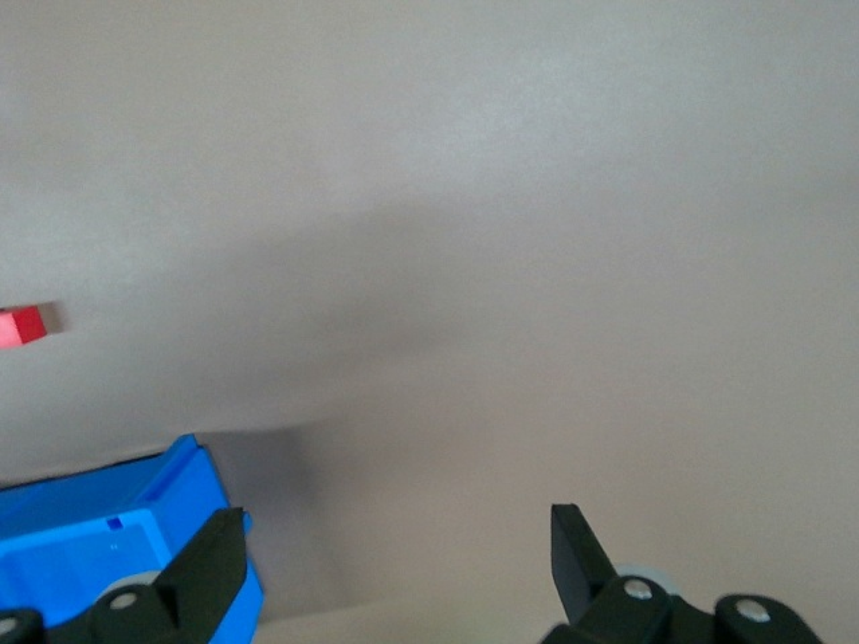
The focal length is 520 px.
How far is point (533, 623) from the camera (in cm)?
67.9
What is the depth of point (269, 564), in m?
0.65
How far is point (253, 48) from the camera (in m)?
0.49
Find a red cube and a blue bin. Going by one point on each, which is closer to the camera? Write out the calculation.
Red cube: at (22, 325), depth: about 53.4 cm
Blue bin: at (78, 533), depth: about 45.9 cm
Depths: 45.9 < 53.4
Answer: blue bin
